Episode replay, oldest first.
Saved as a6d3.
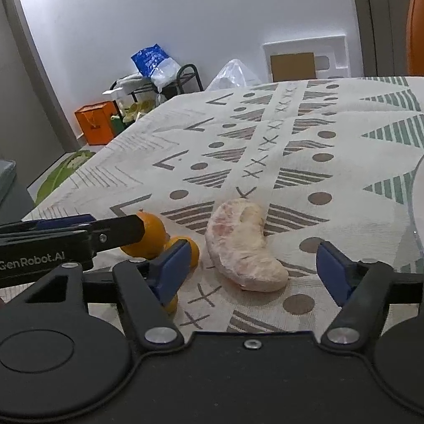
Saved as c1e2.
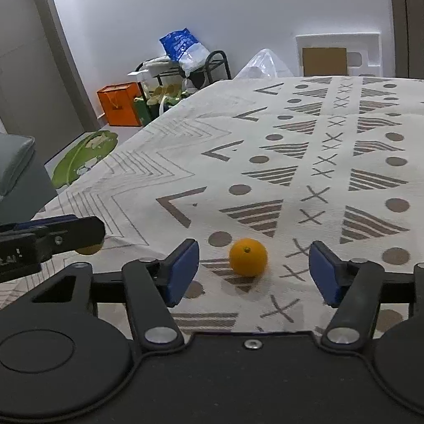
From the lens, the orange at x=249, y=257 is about 7.4 inches away.
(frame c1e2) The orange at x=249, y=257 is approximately 1.0 inches in width.
